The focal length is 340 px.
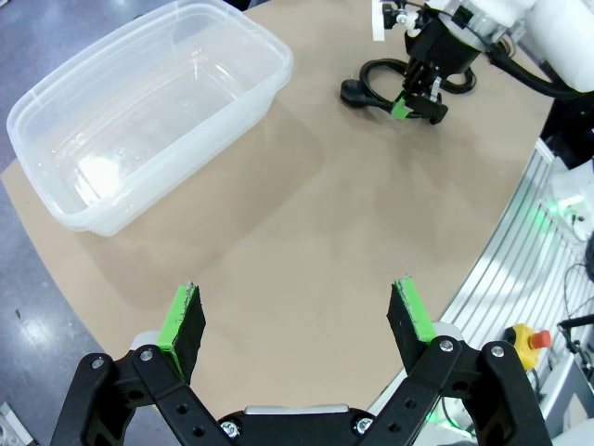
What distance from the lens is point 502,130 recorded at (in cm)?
58.8

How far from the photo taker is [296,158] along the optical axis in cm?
46.2

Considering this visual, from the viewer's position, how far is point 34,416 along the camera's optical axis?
0.915 metres

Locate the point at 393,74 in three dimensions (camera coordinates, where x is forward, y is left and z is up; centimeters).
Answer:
(55.8, -17.7, 28.2)

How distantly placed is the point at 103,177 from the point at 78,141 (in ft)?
0.243

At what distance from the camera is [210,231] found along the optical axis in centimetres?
40.7

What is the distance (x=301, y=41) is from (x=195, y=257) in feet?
1.368

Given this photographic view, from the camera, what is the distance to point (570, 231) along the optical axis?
0.729m

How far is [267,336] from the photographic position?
0.384 m

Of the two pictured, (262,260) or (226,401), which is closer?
(226,401)

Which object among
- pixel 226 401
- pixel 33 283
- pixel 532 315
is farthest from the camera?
pixel 33 283

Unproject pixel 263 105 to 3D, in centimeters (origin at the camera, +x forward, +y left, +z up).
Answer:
(42.1, 4.4, 16.1)

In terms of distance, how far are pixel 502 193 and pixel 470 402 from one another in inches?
21.83

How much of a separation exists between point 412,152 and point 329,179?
157 mm

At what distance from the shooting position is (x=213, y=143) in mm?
389

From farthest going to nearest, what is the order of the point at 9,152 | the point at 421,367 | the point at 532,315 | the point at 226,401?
the point at 9,152
the point at 532,315
the point at 226,401
the point at 421,367

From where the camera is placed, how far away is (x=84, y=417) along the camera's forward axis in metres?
0.069

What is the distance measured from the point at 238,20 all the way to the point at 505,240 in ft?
2.329

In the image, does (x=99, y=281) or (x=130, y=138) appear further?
(x=130, y=138)

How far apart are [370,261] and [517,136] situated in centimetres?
47.4

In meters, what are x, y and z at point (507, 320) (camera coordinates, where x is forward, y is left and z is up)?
(0.627, -0.467, -0.204)

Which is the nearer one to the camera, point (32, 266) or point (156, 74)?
point (156, 74)

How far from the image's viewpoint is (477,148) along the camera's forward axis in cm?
55.1
